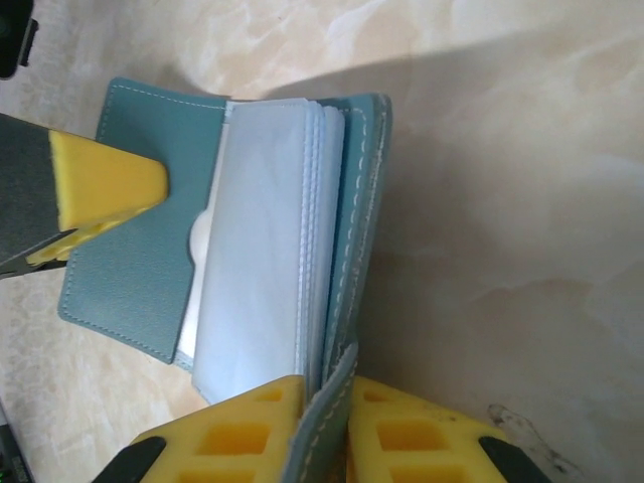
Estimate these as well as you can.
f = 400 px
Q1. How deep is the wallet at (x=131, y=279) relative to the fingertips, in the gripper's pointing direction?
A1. Approx. 68 mm

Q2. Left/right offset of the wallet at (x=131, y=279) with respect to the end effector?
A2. Left 77 mm

